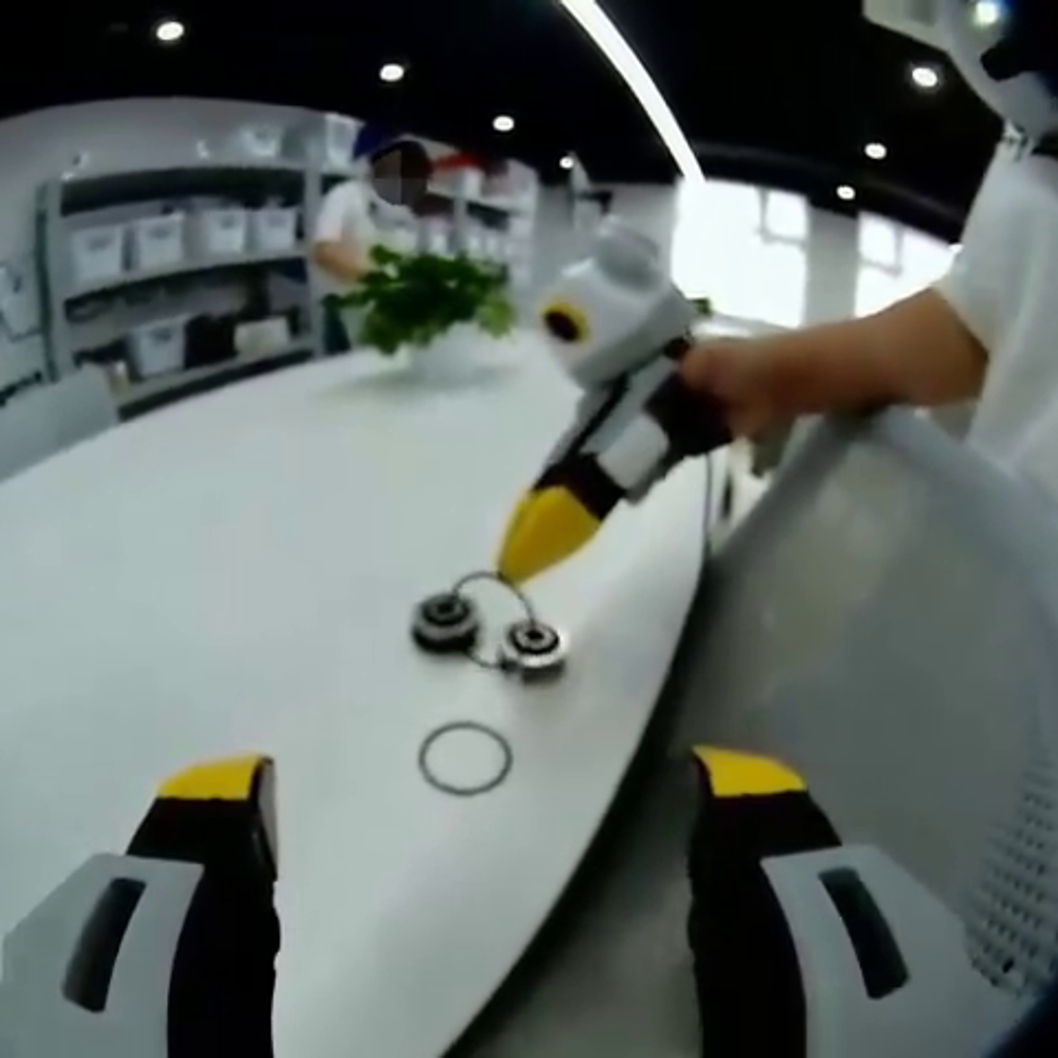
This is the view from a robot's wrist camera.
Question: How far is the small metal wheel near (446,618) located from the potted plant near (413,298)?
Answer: 0.746 meters

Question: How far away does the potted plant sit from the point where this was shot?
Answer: 0.810 meters

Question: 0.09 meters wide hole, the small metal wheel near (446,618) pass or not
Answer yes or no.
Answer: Yes

